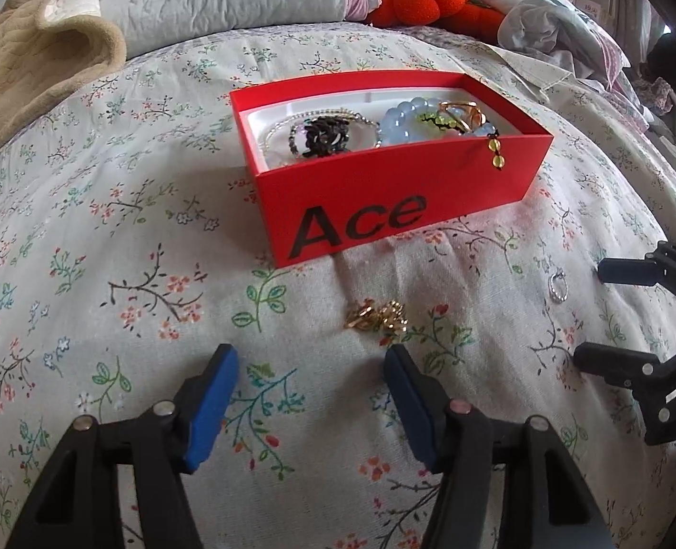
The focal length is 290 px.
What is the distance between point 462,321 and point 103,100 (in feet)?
1.495

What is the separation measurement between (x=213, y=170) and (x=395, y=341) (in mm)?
153

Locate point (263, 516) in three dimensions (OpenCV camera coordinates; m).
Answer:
(-0.024, 0.087, 0.077)

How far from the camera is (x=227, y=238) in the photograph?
14.7cm

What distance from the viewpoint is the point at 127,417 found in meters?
0.090

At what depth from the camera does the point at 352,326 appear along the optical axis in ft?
0.413

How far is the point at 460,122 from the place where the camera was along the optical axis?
5.49 inches

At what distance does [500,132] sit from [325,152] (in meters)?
0.126

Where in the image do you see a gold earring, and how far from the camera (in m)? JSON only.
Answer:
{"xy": [377, 317], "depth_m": 0.129}

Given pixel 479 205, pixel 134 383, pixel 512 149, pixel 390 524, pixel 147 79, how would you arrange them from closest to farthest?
pixel 390 524 < pixel 134 383 < pixel 512 149 < pixel 479 205 < pixel 147 79

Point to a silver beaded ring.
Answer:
[557,283]

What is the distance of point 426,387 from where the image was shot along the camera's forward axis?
0.084 m

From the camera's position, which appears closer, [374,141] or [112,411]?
[112,411]

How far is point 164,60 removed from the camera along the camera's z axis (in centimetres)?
26.5

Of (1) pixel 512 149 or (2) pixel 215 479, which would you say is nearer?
(2) pixel 215 479

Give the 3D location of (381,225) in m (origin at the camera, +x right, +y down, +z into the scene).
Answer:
(0.021, -0.024, 0.142)

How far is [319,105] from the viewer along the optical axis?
0.516ft

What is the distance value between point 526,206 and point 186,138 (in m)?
0.269

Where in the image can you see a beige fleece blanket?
(22, 67)

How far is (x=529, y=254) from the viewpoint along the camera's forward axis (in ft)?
0.471
